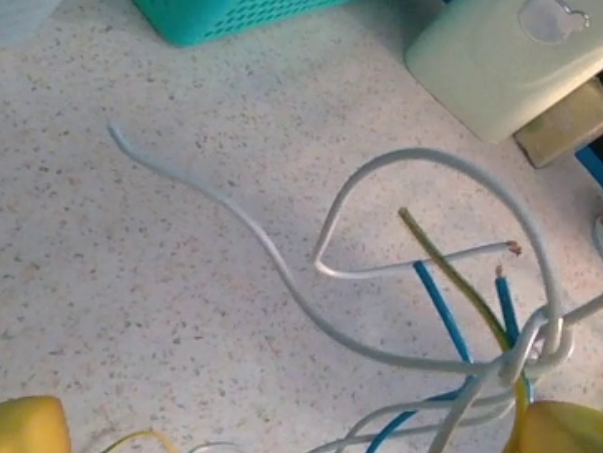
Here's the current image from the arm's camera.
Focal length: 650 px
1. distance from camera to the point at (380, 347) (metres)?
0.395
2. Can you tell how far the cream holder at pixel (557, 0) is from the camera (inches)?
18.5
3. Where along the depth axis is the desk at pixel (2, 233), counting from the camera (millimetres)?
304
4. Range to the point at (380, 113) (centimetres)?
51.2
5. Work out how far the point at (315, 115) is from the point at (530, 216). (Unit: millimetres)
199
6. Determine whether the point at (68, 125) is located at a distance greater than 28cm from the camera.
yes
